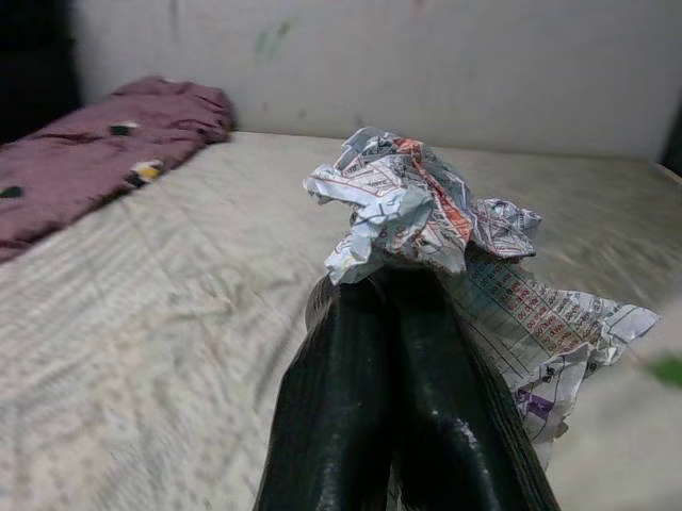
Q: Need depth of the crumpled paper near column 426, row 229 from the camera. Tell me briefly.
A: Its depth is about 7 cm.
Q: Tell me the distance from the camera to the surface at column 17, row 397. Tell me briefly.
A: About 44 cm.
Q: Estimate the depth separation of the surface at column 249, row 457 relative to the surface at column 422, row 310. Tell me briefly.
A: Just about 31 cm.
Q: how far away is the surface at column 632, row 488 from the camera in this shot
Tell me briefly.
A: Somewhere near 22 cm.
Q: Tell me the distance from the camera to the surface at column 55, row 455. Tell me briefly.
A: About 38 cm from the camera.
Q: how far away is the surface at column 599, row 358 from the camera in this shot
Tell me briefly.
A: Estimated at 9 cm.
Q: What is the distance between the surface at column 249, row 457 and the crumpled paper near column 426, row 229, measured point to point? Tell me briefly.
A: Straight line: 37 cm.
